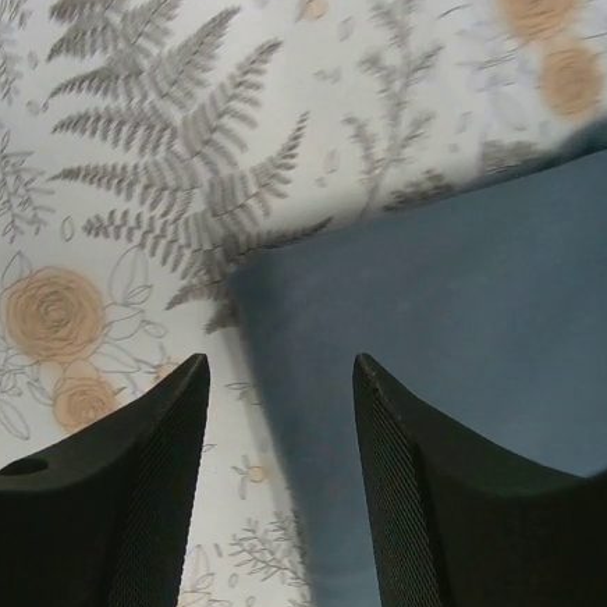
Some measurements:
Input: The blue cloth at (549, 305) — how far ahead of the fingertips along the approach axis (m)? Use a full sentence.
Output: Looking down the gripper's axis, the fingertips are behind the blue cloth at (549, 305) by 0.059 metres.
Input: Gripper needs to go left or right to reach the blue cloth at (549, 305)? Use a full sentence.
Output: To center on the blue cloth at (549, 305), the arm must translate right.
